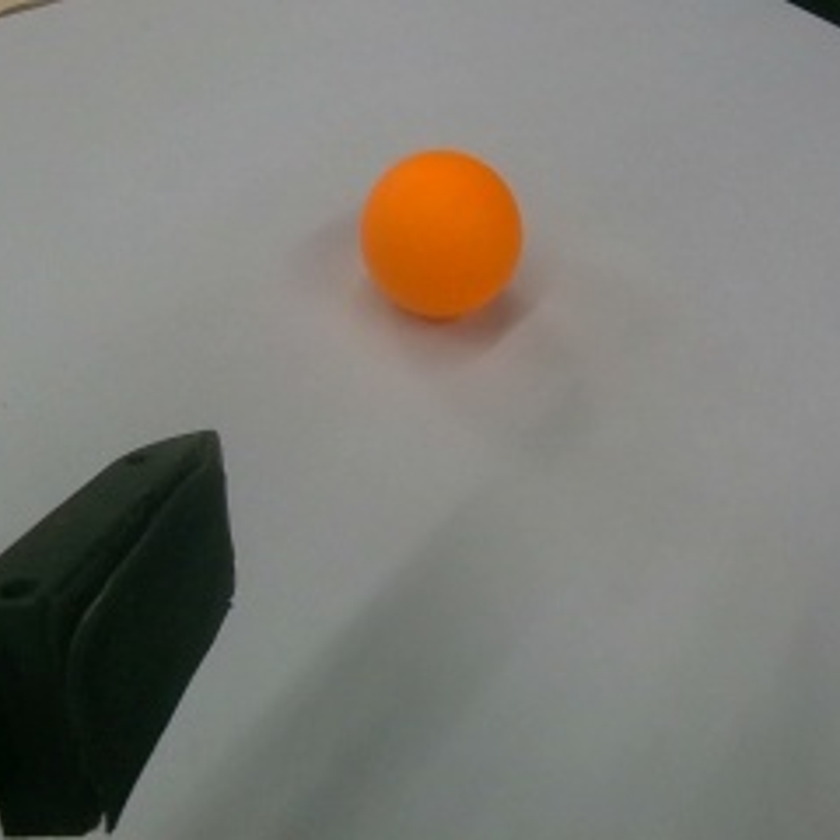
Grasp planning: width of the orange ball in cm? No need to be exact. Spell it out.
four centimetres
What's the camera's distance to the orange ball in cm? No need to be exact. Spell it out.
seventeen centimetres
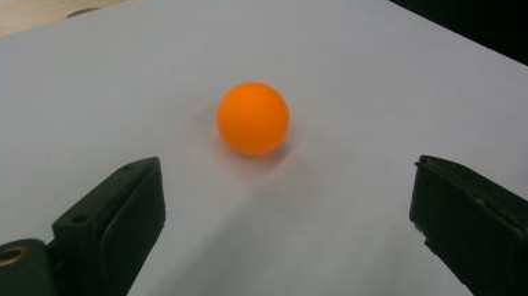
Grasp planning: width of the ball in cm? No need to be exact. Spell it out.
four centimetres
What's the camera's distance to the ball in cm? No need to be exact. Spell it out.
fifteen centimetres
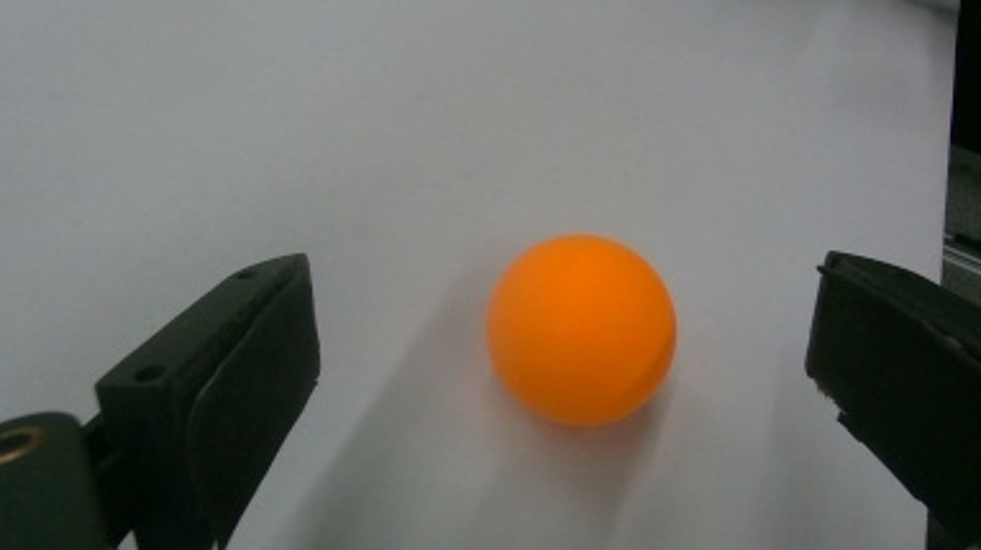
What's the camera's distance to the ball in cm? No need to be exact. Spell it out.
eleven centimetres
